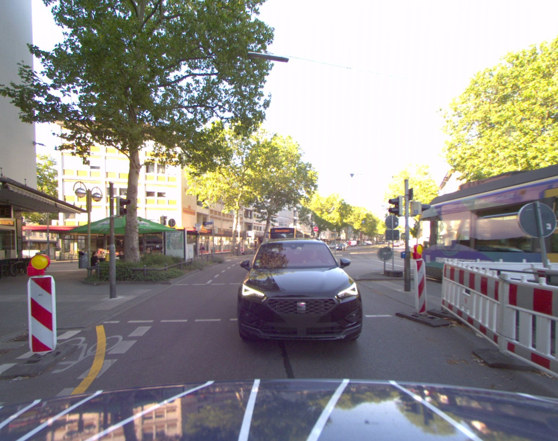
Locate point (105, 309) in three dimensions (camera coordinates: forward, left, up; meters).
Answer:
(6.38, 4.61, -2.33)

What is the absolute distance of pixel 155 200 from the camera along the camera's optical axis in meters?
30.6

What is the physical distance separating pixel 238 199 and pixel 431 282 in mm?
26860

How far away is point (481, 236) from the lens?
26.8 feet

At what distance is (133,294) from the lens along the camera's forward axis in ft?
27.1

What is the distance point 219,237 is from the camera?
148 ft

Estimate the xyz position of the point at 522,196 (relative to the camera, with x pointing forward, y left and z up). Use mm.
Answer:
(7131, -5957, 538)

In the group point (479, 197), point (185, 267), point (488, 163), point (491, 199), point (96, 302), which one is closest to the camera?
point (96, 302)

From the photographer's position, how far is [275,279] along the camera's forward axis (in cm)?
426

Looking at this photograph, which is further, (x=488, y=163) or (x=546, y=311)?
(x=488, y=163)

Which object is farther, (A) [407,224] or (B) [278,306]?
(A) [407,224]

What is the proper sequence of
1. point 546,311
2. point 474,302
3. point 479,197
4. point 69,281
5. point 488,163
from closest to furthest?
point 546,311
point 474,302
point 479,197
point 69,281
point 488,163

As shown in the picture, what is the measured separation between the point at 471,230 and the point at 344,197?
238 ft

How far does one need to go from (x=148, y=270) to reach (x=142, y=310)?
4.36m

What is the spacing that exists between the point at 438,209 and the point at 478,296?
22.6 ft

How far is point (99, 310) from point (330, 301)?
6.17m

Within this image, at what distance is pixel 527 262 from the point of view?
681cm

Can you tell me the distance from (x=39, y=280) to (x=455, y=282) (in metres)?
15.4

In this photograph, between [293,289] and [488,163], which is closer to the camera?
[293,289]

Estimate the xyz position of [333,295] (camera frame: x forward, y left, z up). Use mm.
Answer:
(3519, -709, -1016)

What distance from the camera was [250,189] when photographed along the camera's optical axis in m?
29.8

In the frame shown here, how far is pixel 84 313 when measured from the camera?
600cm

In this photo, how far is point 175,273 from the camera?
11044 millimetres
